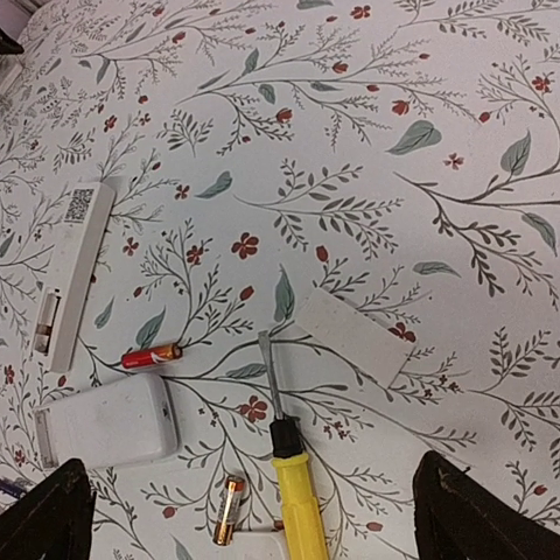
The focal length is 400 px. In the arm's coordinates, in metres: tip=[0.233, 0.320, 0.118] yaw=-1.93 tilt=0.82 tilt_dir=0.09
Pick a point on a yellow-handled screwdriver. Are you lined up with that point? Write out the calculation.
Yellow-handled screwdriver: at (300, 510)
Going straight down, the gripper lands at: (343, 433)
Offset right in the image: about -0.019 m
Offset up in the image: about -0.038 m
Image right, in the arm's axes = (cos(yaw), sin(yaw)) = (cos(-1.93), sin(-1.93)) = (-0.352, -0.936)
Image up, in the arm's axes = (-sin(yaw), cos(yaw)) = (0.936, -0.352)
Move = offset right * image right + offset up * image up = -0.019 * (-0.352, -0.936) + (-0.038) * (0.936, -0.352) = (-0.029, 0.031) m
Target = tip + move = (0.233, 0.320) + (-0.029, 0.031) = (0.204, 0.351) m
Length of the move = sqrt((-0.029)^2 + 0.031^2) = 0.042 m
Lined up (within 0.02 m)? 0.042 >= 0.02, so no
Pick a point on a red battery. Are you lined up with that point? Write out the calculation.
Red battery: at (160, 355)
Going straight down, the gripper lands at: (343, 433)
Offset right in the image: about -0.106 m
Offset up in the image: about 0.047 m
Image right, in the arm's axes = (cos(yaw), sin(yaw)) = (cos(-1.93), sin(-1.93)) = (-0.352, -0.936)
Image up, in the arm's axes = (-sin(yaw), cos(yaw)) = (0.936, -0.352)
Move = offset right * image right + offset up * image up = -0.106 * (-0.352, -0.936) + 0.047 * (0.936, -0.352) = (0.081, 0.083) m
Target = tip + move = (0.233, 0.320) + (0.081, 0.083) = (0.314, 0.403) m
Length of the move = sqrt(0.081^2 + 0.083^2) = 0.116 m
Lined up (within 0.02 m)? 0.116 >= 0.02, so no
